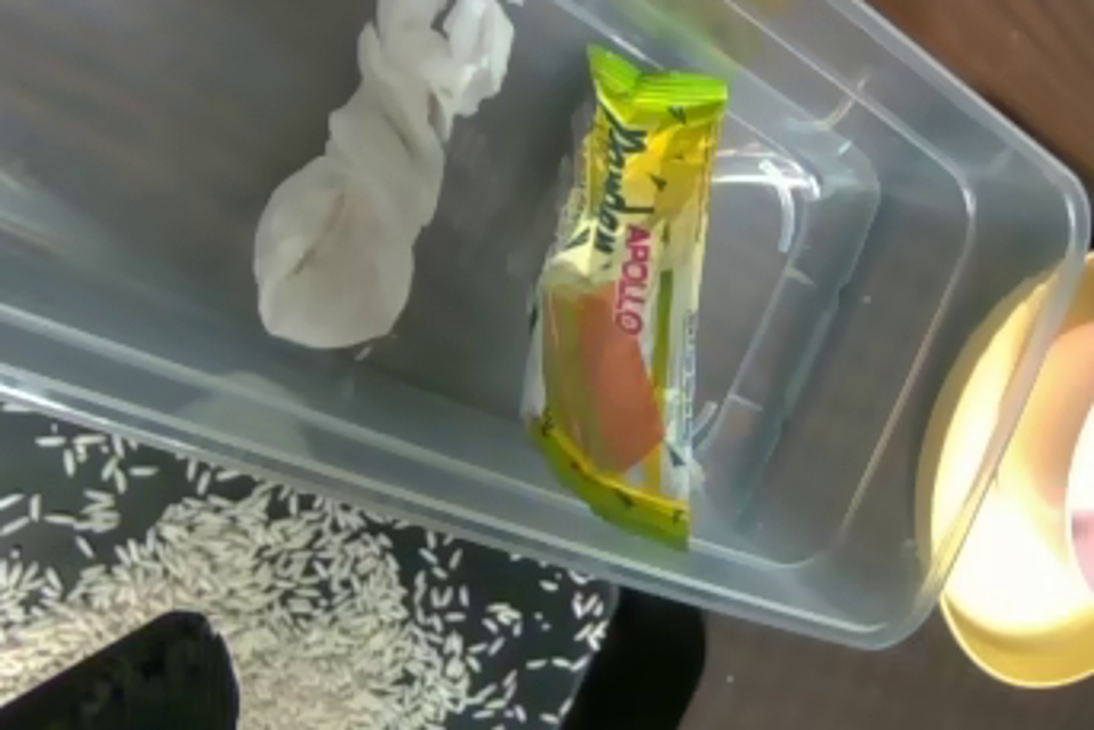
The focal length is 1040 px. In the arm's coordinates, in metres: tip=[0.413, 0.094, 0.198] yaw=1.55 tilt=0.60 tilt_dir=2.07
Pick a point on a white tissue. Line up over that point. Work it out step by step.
White tissue: at (352, 205)
Going straight down, the gripper lands at: (283, 328)
Offset right in the picture ≈ 0.017 m
Offset up in the picture ≈ 0.028 m
Picture right, in the arm's axes = (cos(yaw), sin(yaw)) = (cos(1.55), sin(1.55)) = (0.021, 1.000)
Picture up, in the arm's axes = (-sin(yaw), cos(yaw)) = (-1.000, 0.021)
Move = offset right × picture right + offset up × picture up = 0.017 × (0.021, 1.000) + 0.028 × (-1.000, 0.021) = (-0.028, 0.018) m
Target = tip + move = (0.413, 0.094) + (-0.028, 0.018) = (0.385, 0.112) m
Distance to move = √((-0.028)² + 0.018²) = 0.033 m
Lined up already (within 0.02 m)? 0.033 ≥ 0.02, so no
